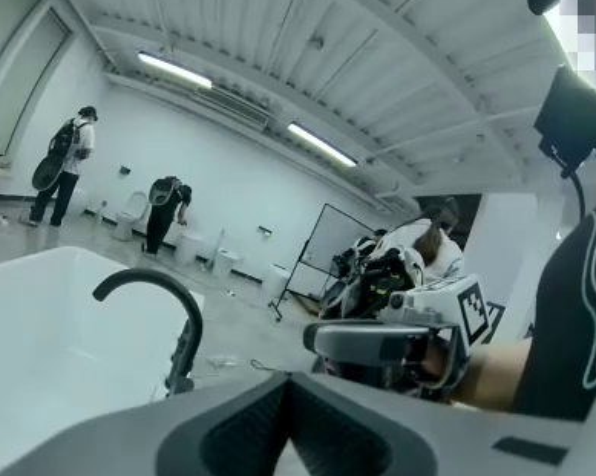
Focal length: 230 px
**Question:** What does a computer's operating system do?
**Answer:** It manages the computer's hardware and lets other programs run.

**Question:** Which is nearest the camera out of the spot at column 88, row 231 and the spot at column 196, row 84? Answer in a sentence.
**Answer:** Between the spot at column 88, row 231 and the spot at column 196, row 84, the one closer to the camera is the spot at column 88, row 231.

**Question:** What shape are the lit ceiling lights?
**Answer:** Long and narrow bars

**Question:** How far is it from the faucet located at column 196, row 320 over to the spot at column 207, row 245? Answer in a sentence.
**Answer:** The distance from the faucet located at column 196, row 320 to the spot at column 207, row 245 is 3.68m.

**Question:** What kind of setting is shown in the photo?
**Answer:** A white indoor room with bathroom fixtures

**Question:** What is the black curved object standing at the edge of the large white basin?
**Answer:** It is a faucet.

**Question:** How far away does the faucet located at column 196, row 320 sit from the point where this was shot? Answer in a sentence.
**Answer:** The camera sees the faucet located at column 196, row 320 at a depth of 0.33m.

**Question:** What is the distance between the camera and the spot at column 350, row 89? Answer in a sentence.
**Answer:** The spot at column 350, row 89 has a depth from the camera of 2.23m.

